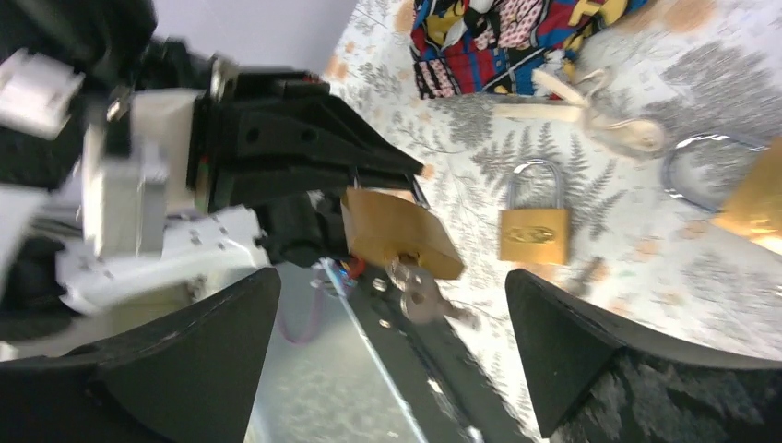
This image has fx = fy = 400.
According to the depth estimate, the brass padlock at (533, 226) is 14.4 in from the camera.
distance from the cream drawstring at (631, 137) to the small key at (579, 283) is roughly 5.1 in
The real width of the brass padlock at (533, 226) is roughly 2.4 in.
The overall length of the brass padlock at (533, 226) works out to 3.9 in.
